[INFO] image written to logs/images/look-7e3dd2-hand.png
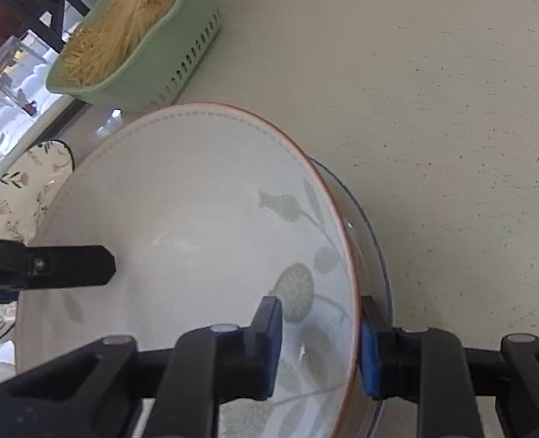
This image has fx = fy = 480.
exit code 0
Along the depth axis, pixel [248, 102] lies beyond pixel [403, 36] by 5cm.
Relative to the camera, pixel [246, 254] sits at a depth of 19cm.
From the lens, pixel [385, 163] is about 23cm away.
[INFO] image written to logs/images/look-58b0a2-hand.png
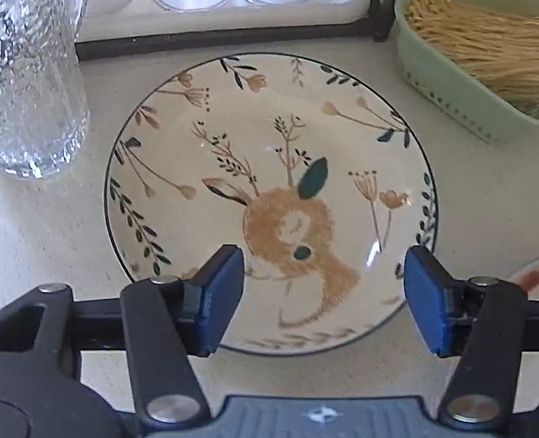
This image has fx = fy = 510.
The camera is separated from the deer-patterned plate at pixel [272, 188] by 30cm.
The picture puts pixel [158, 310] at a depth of 9cm.
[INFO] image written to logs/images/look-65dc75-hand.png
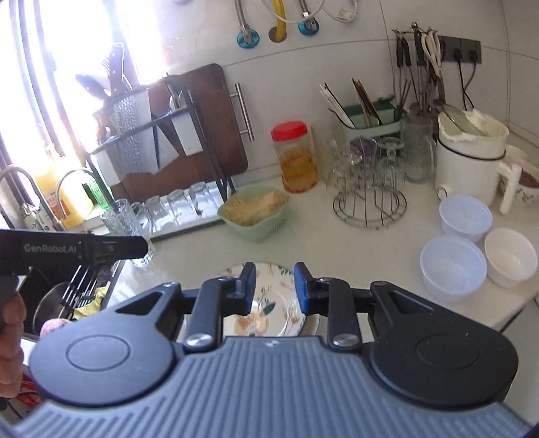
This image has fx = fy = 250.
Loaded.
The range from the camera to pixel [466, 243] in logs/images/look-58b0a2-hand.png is 30cm.
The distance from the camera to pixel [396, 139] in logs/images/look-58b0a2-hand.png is 30cm.
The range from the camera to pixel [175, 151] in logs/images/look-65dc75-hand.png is 52cm.
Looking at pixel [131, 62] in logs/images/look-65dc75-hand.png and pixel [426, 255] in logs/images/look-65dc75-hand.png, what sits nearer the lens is pixel [426, 255] in logs/images/look-65dc75-hand.png.
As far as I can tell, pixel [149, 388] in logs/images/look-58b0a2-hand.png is 7cm from the camera.
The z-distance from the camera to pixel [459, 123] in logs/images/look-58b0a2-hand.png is 34cm.
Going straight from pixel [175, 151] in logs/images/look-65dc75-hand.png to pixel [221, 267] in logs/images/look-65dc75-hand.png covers 28cm.
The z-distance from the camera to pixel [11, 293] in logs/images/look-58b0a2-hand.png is 26cm.
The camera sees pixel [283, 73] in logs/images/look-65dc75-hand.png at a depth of 57cm.
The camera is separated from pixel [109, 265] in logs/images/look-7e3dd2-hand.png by 21cm.
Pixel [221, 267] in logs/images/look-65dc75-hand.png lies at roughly 48cm from the camera.
